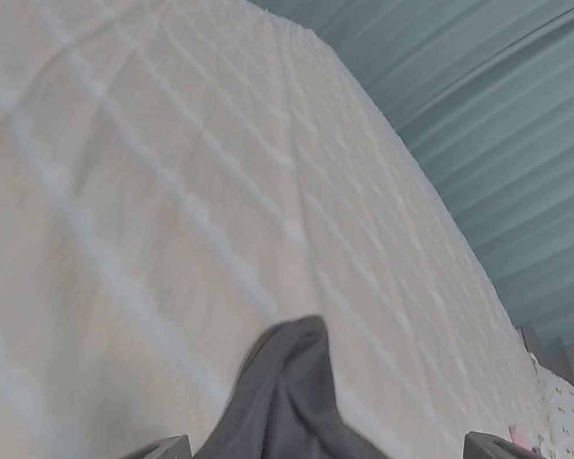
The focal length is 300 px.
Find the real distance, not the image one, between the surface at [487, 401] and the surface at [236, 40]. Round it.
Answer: 77cm
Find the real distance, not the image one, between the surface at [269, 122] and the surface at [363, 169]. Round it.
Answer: 22cm
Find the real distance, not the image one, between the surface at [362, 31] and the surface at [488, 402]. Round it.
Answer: 149cm
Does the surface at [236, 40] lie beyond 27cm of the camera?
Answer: yes
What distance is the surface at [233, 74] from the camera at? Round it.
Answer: 39cm
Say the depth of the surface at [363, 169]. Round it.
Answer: 53cm
